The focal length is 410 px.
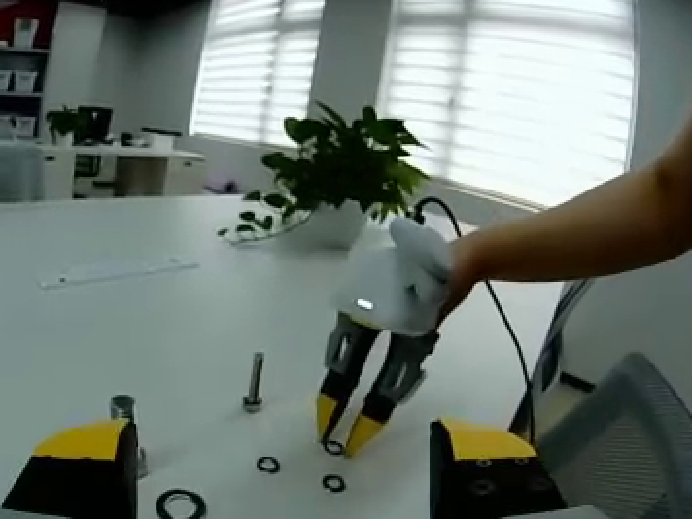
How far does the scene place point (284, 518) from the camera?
0.253m

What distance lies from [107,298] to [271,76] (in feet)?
11.674

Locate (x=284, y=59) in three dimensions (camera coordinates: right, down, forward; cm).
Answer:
(-51.0, -185.2, 345.9)

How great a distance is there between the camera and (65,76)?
3.958 m

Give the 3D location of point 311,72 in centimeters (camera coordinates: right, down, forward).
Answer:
(-24.1, -155.9, 319.1)

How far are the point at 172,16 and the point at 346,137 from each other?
16.271ft

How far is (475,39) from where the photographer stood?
2.409m

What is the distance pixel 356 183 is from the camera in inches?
40.55

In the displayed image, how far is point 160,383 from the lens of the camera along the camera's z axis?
365 mm

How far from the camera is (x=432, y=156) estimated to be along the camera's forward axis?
271.2 cm

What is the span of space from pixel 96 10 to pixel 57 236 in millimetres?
5382

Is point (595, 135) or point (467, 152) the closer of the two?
point (595, 135)

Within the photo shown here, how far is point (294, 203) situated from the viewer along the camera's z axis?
3.414 feet

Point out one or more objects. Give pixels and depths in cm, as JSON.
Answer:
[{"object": "potted plant", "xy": [337, 172], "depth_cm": 101.4}]

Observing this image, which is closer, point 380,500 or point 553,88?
point 380,500

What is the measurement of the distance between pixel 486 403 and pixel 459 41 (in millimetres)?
2667

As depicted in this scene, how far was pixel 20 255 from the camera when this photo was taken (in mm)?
548

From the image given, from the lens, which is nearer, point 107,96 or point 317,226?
point 317,226
